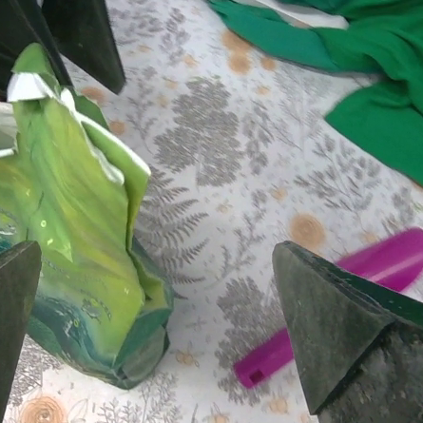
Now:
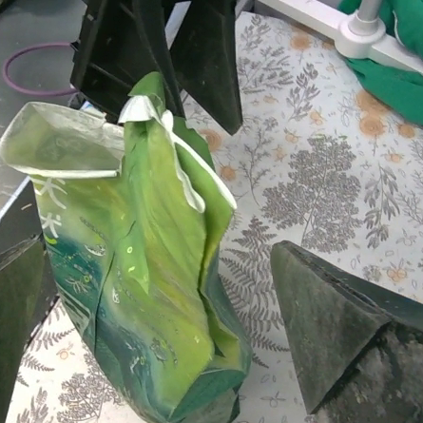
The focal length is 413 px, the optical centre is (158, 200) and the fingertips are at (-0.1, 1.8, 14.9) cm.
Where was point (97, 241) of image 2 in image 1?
[5, 221]
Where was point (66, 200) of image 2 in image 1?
out of view
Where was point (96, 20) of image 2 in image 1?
out of view
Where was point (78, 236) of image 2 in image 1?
out of view
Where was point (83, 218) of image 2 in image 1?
out of view
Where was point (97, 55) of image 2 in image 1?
out of view
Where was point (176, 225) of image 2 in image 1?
[96, 197]
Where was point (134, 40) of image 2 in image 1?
[4, 8]
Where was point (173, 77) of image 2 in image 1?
[53, 44]
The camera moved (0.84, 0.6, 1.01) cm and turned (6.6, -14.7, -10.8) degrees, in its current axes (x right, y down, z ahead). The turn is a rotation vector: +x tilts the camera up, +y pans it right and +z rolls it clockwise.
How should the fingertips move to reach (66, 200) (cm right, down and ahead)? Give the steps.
Match in image 1: out of view, so can't triangulate
Depth ~ 22.9 cm
Right of the camera = (x - centre x) * depth / focal length = (66 - 158) * 22.9 / 413 = -5.1 cm
Down from the camera = (y - centre y) * depth / focal length = (200 - 200) * 22.9 / 413 = 0.0 cm
Offset = (right, down, depth) - fingertips = (-5.1, 0.0, 22.9) - (-0.1, 1.8, 14.9) = (-5.0, -1.8, 8.0) cm
Between the fingers? no
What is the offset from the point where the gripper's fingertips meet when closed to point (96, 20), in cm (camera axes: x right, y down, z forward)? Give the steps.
Match in image 1: out of view, so can't triangulate
Depth ~ 21.7 cm
Right of the camera = (x - centre x) * depth / focal length = (96 - 158) * 21.7 / 413 = -3.3 cm
Down from the camera = (y - centre y) * depth / focal length = (20 - 200) * 21.7 / 413 = -9.5 cm
Offset = (right, down, depth) - fingertips = (-3.3, -9.5, 21.7) - (-0.1, 1.8, 14.9) = (-3.2, -11.3, 6.8) cm
Between the fingers? no
